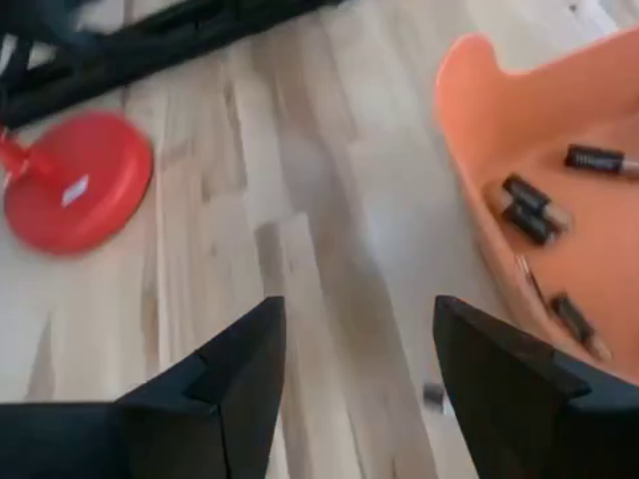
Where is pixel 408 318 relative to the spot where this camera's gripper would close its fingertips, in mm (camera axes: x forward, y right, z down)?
(171, 46, 33)

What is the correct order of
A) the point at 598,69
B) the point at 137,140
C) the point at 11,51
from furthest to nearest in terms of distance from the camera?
the point at 11,51 → the point at 137,140 → the point at 598,69

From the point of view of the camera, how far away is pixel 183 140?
41.2cm

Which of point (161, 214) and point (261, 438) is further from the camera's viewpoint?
point (161, 214)

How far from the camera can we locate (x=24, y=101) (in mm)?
490

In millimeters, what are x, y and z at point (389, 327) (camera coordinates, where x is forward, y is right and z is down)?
(281, 46, 58)

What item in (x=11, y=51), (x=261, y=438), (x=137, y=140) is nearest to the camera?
(x=261, y=438)

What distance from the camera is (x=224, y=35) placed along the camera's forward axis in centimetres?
44.1

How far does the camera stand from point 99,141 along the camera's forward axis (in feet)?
1.324

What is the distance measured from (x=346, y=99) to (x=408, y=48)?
2.78 inches

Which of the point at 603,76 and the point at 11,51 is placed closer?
the point at 603,76

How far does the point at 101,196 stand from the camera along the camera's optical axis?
37.7cm

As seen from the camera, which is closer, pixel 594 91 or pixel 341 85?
pixel 594 91

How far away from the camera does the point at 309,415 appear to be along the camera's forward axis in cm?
27.3

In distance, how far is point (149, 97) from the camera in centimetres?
45.3

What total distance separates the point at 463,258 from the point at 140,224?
275 mm

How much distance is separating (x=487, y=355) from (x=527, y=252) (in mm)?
221

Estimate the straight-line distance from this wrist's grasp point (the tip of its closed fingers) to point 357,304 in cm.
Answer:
18.7

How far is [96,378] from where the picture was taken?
1.089 ft

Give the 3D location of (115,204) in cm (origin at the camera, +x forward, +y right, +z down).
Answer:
(37.6, -17.8, -3.1)

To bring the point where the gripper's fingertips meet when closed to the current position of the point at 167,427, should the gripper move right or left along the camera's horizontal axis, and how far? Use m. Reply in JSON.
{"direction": "left", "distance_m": 0.028}

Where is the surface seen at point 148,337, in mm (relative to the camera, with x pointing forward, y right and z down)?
(333, -132, 76)

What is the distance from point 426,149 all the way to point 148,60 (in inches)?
12.38

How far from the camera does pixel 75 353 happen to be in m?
0.347

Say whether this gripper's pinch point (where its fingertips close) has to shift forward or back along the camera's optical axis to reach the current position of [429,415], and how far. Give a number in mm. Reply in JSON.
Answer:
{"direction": "forward", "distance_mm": 144}

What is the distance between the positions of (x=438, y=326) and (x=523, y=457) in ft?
0.123

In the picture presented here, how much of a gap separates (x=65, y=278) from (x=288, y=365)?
23.0 cm
